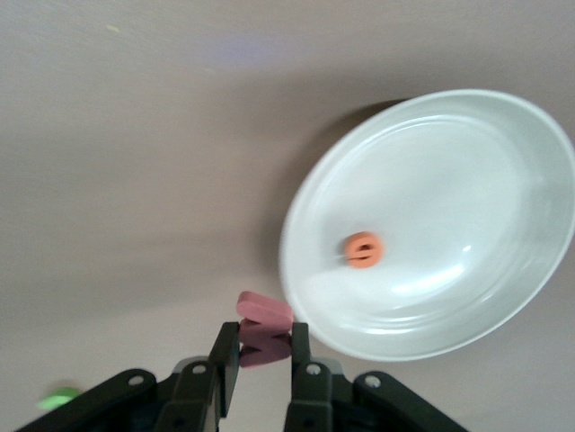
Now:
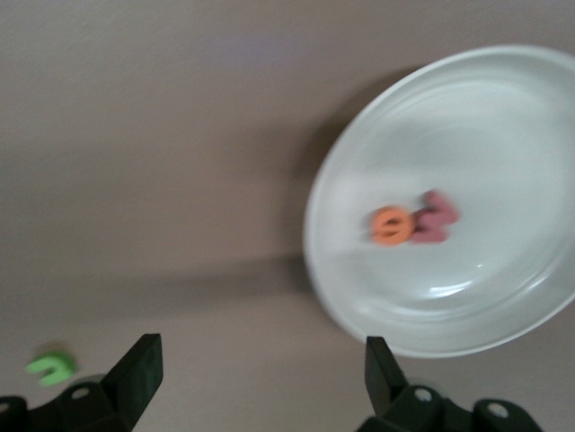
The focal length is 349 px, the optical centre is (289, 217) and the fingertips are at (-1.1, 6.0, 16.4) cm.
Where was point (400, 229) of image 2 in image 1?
[372, 253]
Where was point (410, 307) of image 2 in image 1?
[386, 316]
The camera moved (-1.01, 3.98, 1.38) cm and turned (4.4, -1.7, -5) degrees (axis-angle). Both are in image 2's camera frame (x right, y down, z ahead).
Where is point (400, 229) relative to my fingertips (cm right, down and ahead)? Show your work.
Same point in image 1: (372, 253)
Lens distortion: small
With the camera's turn undone = (372, 253) rotated by (-4.4, 1.7, 5) degrees = (379, 288)
Parallax in y = 288 - 229 = 59 px
Pixels from centre = 288 - 217 = 71 px
Depth = (focal length × move down - pixels from centre × move ahead) / parallax = (349 × 3.98 - 71 × 1.38) / 59 = (1389.02 - 97.98) / 59 = 1291.04 / 59 = 21.9 cm
Right of the camera = (x - centre x) × depth / focal length = (400 - 289) × 21.9 / 349 = 7.0 cm
Down from the camera = (y - centre y) × depth / focal length = (229 - 217) × 21.9 / 349 = 0.8 cm
Offset = (right, down, depth) - fingertips = (7.0, 0.8, 21.9) - (-1.1, 6.0, 16.4) = (8.1, -5.2, 5.5) cm
Is that point where the fingertips would close? no
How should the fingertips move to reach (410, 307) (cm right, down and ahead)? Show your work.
Same point in image 1: (386, 316)
Lens distortion: small
With the camera's turn undone = (386, 316) rotated by (-4.4, 1.7, 5) degrees = (389, 356)
Parallax in y = 356 - 307 = 49 px
Pixels from centre = 356 - 217 = 139 px
Depth = (focal length × move down - pixels from centre × move ahead) / parallax = (349 × 3.98 - 139 × 1.38) / 49 = (1389.02 - 191.82) / 49 = 1197.2 / 49 = 24.4 cm
Right of the camera = (x - centre x) × depth / focal length = (410 - 289) × 24.4 / 349 = 8.5 cm
Down from the camera = (y - centre y) × depth / focal length = (307 - 217) × 24.4 / 349 = 6.3 cm
Offset = (right, down, depth) - fingertips = (8.5, 6.3, 24.4) - (-1.1, 6.0, 16.4) = (9.6, 0.3, 8.0) cm
Is that point where the fingertips would close? no
